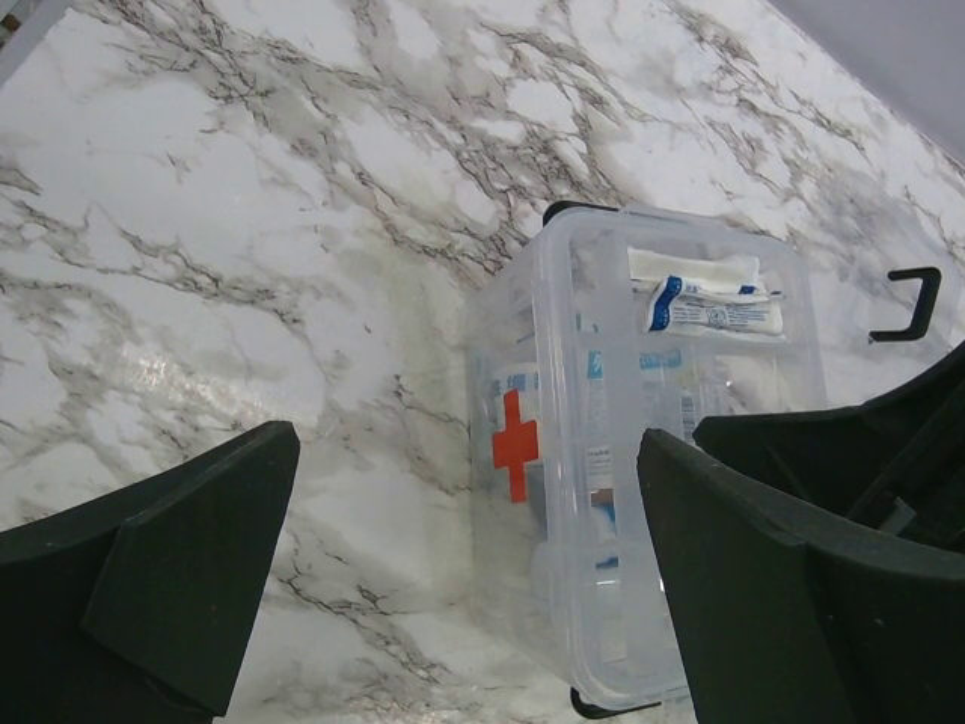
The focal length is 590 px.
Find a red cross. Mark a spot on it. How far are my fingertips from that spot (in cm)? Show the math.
Where the fingertips would meet: at (461, 443), depth ~ 14.9 cm
Red cross: at (517, 444), depth ~ 29.2 cm
Forward = object depth - fingertip depth = 29.2 - 14.9 = 14.3 cm
Right of the fingertips ~ 2.2 cm
Down from the fingertips ~ 1.8 cm
Distance = sqrt(forward**2 + right**2 + down**2) = sqrt(14.3**2 + 2.2**2 + 1.8**2) = 14.6 cm
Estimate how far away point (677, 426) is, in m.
0.338
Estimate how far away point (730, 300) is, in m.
0.300
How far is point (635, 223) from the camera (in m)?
0.283
